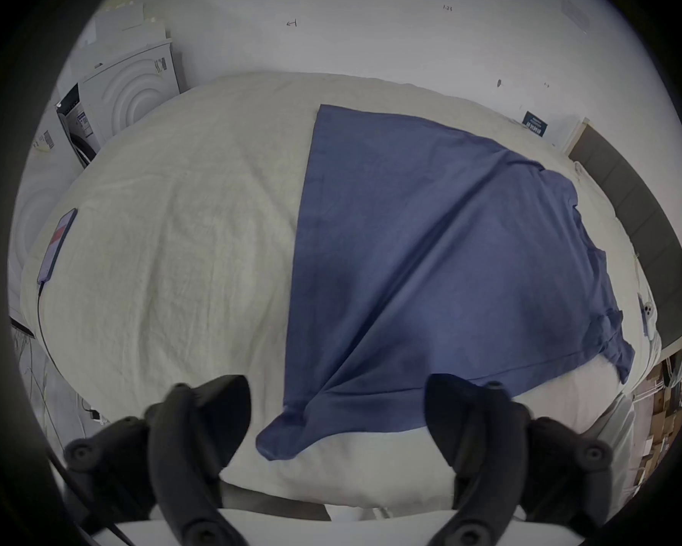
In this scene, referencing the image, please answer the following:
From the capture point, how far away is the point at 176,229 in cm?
18.6

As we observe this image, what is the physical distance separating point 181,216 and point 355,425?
0.263 m

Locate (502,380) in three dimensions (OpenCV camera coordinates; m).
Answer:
(0.144, 0.094, 0.142)

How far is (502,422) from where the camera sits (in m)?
0.044

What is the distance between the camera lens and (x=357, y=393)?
133 mm

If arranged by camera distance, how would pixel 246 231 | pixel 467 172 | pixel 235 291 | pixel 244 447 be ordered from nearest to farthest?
pixel 244 447 → pixel 235 291 → pixel 246 231 → pixel 467 172

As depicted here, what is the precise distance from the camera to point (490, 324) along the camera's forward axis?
0.166 m

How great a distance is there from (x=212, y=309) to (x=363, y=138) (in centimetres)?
31.1

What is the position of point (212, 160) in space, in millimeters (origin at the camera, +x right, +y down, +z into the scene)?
(-184, -163, 248)

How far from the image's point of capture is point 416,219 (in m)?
0.217

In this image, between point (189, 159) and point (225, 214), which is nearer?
point (225, 214)

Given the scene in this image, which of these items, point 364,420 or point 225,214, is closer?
point 364,420

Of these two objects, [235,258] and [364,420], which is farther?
[235,258]

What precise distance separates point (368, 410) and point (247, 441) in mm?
88

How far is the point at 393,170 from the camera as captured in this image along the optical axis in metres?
0.258

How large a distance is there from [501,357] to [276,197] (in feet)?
0.892

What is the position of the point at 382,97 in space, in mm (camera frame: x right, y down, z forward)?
(112, -475, 454)

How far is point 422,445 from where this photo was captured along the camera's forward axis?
12.1 cm

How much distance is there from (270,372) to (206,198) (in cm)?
20.2

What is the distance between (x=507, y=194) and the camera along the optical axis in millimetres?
274

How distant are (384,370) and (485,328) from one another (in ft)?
0.345

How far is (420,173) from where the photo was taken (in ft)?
0.857

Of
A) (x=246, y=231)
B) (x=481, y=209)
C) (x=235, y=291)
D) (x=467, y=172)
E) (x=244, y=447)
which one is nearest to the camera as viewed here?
(x=244, y=447)
